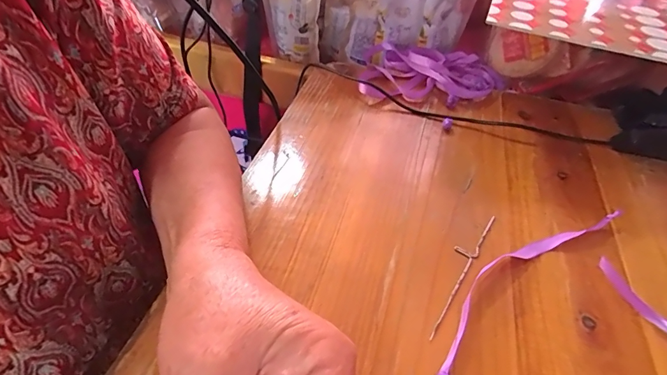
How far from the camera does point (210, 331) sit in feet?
0.457

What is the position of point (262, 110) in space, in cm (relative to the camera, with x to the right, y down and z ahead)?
(-10.8, -11.8, 60.4)

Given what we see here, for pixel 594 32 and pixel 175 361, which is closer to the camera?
pixel 175 361

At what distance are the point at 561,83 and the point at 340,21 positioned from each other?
28.4 centimetres

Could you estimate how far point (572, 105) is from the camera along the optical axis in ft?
1.481

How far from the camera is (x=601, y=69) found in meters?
0.469

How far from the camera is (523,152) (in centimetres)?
38.6

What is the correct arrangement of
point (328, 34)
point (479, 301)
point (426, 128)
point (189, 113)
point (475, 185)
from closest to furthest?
point (479, 301), point (189, 113), point (475, 185), point (426, 128), point (328, 34)

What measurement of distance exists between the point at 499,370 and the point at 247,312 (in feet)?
0.535

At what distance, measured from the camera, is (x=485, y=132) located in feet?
1.319

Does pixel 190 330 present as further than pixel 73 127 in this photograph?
No

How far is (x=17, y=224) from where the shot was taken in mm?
194

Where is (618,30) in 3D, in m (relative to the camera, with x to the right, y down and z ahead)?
(0.257, -0.141, 0.358)

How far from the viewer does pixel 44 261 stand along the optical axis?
8.24 inches

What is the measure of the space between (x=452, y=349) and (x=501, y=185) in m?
0.172

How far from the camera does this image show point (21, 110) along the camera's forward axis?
18.6cm

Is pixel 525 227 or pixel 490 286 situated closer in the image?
pixel 490 286

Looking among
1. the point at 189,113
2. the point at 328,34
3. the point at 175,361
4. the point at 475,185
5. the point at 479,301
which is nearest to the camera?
the point at 175,361

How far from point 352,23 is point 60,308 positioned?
45.1cm

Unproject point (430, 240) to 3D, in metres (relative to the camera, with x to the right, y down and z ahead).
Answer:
(0.073, 0.040, 0.299)

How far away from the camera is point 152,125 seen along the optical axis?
0.954ft

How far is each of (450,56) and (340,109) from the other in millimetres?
184

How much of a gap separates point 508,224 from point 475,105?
0.169m
